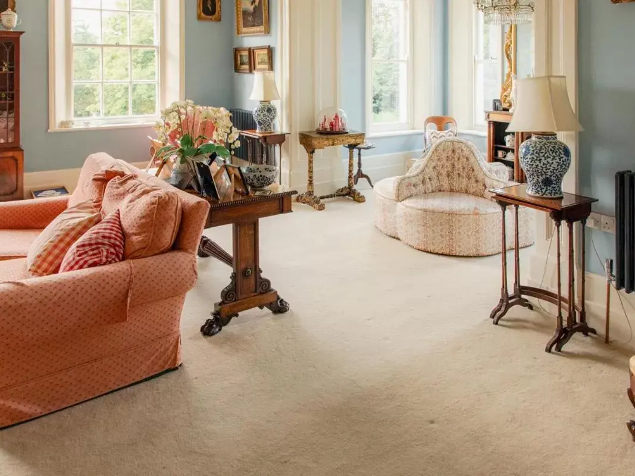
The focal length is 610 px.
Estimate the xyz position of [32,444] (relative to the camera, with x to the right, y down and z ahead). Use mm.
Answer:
(-1152, 833, 2472)

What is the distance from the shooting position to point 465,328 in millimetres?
3628

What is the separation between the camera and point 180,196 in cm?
308

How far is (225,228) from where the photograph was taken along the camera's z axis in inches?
240

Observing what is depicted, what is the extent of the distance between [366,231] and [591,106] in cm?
281

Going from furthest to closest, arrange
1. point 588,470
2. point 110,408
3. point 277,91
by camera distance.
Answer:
point 277,91 > point 110,408 > point 588,470

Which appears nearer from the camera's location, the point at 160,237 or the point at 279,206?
the point at 160,237

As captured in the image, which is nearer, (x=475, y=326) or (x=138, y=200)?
(x=138, y=200)

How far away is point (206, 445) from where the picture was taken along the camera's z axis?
8.10ft

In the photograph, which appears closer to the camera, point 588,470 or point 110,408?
point 588,470

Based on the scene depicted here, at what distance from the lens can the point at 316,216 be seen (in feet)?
21.5

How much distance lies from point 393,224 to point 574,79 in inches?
97.3

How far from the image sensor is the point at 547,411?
2.71m

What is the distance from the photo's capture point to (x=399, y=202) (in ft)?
18.0

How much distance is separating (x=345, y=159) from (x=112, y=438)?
19.2 feet

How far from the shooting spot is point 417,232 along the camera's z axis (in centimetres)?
525

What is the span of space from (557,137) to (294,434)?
2.29 m

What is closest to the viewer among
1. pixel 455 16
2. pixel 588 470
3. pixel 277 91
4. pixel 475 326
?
pixel 588 470

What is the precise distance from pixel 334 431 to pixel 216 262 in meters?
2.64

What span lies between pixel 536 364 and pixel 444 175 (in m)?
2.77

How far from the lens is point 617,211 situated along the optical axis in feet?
10.4

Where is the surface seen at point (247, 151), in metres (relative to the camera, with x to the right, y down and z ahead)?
(-0.87, -1.08, 7.62)

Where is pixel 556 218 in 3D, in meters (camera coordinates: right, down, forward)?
(1.25, -0.10, 3.22)
